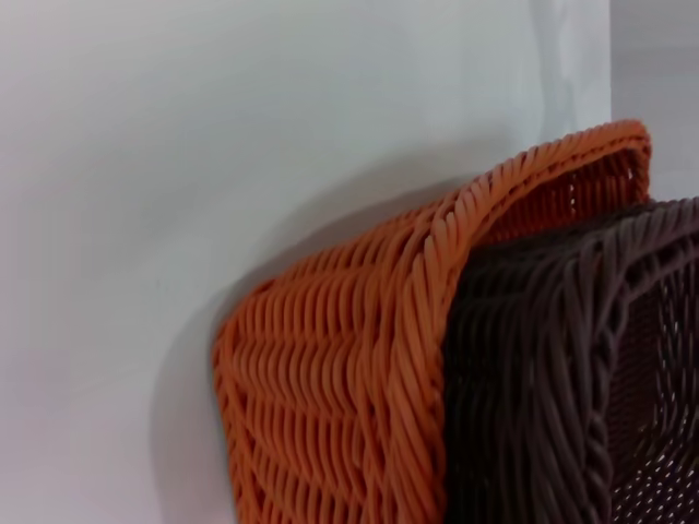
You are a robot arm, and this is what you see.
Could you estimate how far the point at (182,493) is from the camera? 9.0 in
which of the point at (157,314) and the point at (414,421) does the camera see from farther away the point at (157,314)
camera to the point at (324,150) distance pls 10.7 in
